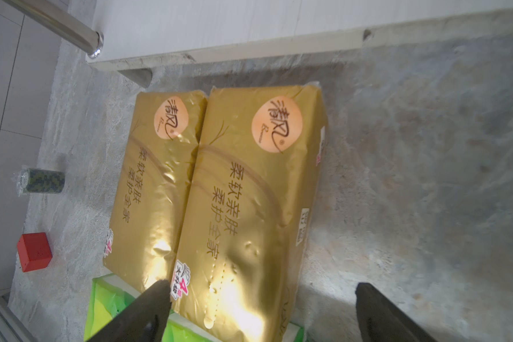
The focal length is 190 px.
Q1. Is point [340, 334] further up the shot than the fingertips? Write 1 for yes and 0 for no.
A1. 0

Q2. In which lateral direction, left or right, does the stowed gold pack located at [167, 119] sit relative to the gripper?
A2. Left

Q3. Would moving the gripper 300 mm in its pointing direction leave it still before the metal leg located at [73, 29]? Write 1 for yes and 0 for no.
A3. 0

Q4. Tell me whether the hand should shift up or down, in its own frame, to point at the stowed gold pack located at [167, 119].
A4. Up

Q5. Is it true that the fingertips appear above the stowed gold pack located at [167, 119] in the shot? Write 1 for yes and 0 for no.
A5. 0

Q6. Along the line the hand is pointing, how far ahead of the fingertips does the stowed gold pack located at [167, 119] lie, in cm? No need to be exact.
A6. Roughly 10 cm

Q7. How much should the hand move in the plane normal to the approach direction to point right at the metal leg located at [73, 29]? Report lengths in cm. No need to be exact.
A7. Left 21 cm, up 13 cm

